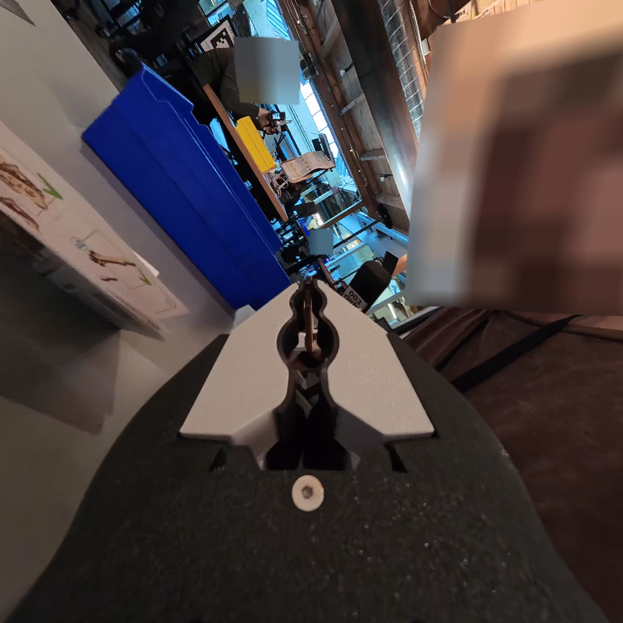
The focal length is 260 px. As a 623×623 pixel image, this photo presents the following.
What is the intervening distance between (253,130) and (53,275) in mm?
1678

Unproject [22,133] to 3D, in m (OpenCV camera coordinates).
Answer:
(-0.236, -0.146, 0.214)

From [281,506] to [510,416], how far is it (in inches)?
12.52

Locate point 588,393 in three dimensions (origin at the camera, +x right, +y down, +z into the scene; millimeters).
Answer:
(256, 76, 242)

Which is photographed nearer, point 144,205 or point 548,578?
point 548,578

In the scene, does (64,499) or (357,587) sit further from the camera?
(64,499)

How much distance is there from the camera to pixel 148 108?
27.1 centimetres

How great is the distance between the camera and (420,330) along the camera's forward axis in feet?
1.267

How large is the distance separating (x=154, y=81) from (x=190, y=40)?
161.17 inches

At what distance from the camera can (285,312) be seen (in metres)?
0.108

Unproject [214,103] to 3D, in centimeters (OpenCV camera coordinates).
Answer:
(-48.2, -104.0, 130.4)

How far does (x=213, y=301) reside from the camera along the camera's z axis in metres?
0.364

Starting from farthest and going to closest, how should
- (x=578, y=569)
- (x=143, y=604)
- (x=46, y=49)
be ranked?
(x=46, y=49)
(x=578, y=569)
(x=143, y=604)

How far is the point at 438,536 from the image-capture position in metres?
0.044

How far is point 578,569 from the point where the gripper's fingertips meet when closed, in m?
0.254

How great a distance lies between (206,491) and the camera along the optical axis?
50mm

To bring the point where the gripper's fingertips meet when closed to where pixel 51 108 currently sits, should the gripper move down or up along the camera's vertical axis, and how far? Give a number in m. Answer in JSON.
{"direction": "up", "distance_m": 0.190}

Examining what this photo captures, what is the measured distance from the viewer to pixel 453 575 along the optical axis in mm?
40

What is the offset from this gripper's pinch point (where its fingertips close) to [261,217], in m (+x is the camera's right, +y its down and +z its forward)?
(-0.101, -0.175, 0.375)

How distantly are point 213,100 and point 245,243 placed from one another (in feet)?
4.615

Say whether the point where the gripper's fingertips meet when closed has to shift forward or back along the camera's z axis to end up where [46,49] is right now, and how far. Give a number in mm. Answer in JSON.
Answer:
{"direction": "forward", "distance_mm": 160}

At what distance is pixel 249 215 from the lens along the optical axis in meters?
0.522

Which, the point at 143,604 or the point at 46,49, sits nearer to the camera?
the point at 143,604

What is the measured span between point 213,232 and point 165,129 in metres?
0.114

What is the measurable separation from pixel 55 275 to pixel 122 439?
0.144 metres

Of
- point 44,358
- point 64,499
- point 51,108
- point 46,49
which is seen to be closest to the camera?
point 64,499

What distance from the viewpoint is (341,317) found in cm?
10.6
